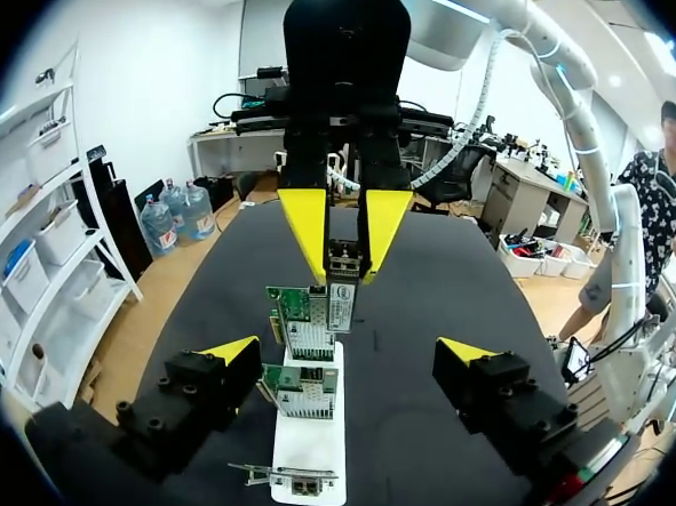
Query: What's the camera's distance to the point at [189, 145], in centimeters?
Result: Roughly 214.9cm.
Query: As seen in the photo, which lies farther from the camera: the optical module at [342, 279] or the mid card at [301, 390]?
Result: The mid card.
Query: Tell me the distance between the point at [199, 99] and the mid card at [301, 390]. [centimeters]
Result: Roughly 309.1cm.
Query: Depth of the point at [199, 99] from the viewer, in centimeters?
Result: Roughly 203.0cm.
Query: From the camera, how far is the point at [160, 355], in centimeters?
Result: Roughly 27.1cm.
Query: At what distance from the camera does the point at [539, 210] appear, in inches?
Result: Roughly 57.8in.
